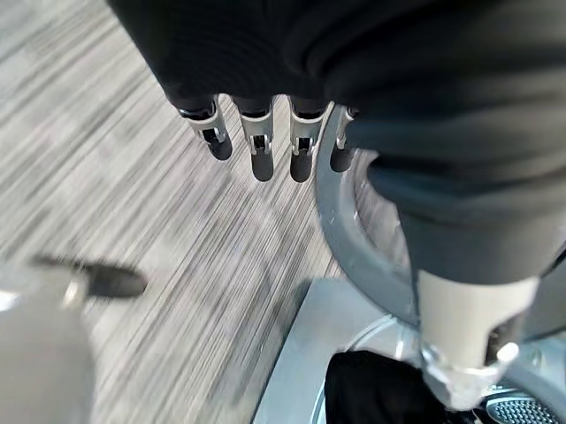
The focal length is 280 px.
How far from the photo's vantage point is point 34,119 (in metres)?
0.47

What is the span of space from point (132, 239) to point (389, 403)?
0.53 metres

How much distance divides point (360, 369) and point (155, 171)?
541mm

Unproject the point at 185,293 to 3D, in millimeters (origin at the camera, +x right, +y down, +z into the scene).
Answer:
(-214, 137, 577)

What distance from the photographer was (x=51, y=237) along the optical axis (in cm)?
47.0

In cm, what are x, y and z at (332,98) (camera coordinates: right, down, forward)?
(1.0, -3.1, 6.6)

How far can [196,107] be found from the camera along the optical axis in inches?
4.29

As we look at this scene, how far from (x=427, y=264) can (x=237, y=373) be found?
65.5 cm

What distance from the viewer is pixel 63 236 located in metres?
0.48

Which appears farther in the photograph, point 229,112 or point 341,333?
point 229,112

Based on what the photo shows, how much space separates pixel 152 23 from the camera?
63 millimetres

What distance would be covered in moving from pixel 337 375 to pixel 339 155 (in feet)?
1.48

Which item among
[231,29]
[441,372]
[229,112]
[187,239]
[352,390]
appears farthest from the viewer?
[229,112]

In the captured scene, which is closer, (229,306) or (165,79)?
(165,79)

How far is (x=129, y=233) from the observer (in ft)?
1.75

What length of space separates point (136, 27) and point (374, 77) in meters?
0.06

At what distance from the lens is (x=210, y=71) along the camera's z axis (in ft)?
0.25

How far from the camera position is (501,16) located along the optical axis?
3.8cm

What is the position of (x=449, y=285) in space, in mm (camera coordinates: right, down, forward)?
(36, 13, 63)

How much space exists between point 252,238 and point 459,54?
0.65 m

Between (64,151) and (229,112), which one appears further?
(229,112)

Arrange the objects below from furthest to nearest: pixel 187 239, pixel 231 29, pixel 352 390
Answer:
pixel 187 239, pixel 352 390, pixel 231 29

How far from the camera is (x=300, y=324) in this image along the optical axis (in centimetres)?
68.1
